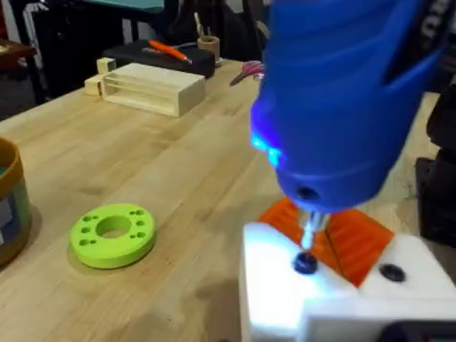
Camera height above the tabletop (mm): 281
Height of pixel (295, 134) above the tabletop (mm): 239
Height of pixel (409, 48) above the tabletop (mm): 263
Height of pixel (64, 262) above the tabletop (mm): 0
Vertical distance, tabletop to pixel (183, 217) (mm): 0
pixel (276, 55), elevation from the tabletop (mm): 258
